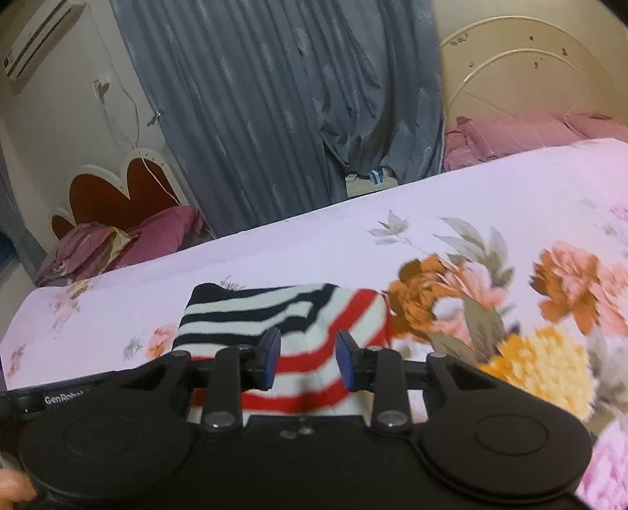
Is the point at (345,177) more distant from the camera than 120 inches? no
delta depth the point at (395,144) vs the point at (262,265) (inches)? 32.1 inches
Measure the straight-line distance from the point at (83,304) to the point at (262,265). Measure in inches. 19.2 inches
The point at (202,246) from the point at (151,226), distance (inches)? 52.1 inches
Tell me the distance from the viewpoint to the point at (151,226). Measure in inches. 62.5 inches
